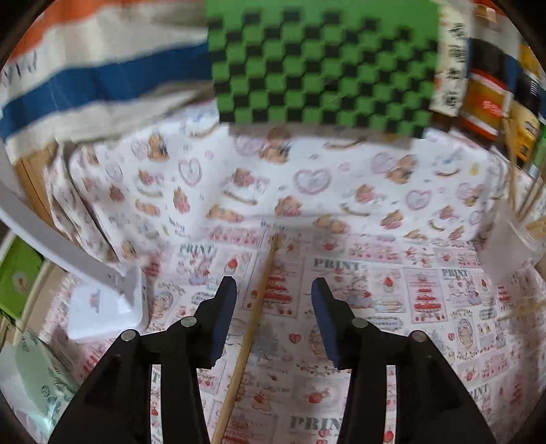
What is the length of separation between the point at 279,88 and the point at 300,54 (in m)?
0.031

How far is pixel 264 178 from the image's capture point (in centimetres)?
20.8

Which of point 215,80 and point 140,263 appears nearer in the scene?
point 215,80

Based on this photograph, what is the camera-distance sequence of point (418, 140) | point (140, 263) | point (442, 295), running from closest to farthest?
point (418, 140) < point (442, 295) < point (140, 263)

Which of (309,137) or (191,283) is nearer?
(309,137)

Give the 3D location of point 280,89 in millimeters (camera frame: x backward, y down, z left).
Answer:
(-125, -98, -6)

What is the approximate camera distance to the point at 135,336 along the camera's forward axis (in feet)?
0.210

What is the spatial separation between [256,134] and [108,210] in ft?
0.851

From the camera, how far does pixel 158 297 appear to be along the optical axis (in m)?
0.204

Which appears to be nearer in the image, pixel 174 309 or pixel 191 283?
pixel 174 309

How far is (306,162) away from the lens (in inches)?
7.44

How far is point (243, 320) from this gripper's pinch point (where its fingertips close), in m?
0.076

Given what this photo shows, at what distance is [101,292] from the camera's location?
6.93 inches

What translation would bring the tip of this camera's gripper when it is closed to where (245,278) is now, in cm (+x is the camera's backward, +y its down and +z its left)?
(-8.3, 1.8, 2.7)

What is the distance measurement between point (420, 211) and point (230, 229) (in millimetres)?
242

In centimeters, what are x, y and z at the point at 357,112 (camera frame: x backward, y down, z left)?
(-13.0, -8.6, -6.4)

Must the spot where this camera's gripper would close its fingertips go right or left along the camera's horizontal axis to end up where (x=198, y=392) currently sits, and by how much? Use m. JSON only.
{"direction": "left", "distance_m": 0.023}

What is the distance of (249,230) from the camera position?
26.0 centimetres

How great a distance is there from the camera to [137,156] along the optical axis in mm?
199

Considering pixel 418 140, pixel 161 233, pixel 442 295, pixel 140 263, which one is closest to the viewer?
pixel 418 140

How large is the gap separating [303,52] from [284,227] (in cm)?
19.3

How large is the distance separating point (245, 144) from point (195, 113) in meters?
0.066

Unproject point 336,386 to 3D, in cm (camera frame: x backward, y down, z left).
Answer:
(-13.0, 13.0, -5.3)

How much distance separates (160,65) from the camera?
0.491ft

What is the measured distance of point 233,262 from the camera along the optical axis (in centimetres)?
23.0

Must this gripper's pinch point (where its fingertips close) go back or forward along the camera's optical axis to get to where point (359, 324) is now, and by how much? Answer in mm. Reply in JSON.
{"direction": "back", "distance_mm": 55}

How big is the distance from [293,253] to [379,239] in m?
0.113
